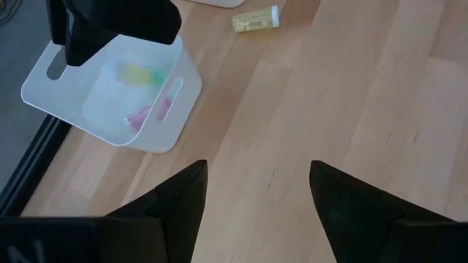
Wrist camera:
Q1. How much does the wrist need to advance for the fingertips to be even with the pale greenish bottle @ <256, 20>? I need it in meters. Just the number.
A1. 0.26

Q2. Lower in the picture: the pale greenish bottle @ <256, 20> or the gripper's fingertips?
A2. The gripper's fingertips.

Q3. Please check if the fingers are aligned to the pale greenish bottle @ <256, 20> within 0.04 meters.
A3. No.

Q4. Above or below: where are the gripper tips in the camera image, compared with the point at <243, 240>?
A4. Above.

